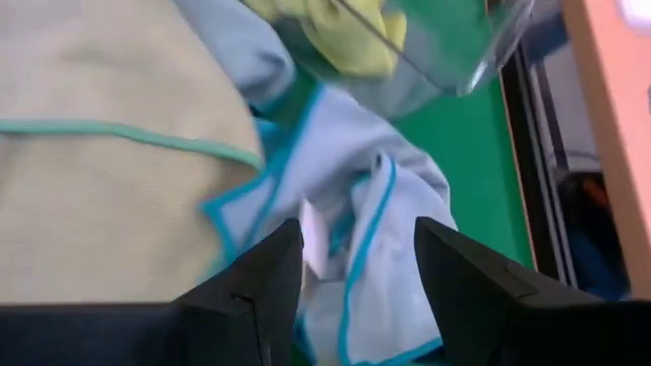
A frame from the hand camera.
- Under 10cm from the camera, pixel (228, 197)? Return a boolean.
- false
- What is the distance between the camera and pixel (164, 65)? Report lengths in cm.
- Maybe 20.0cm.
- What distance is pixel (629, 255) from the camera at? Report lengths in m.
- Roughly 0.355m from the viewpoint.
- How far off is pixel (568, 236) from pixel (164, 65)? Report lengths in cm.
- About 38.0cm apart.
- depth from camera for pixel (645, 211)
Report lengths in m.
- That's 0.350m.
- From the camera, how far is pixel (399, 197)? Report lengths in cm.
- The depth is 23.0cm.
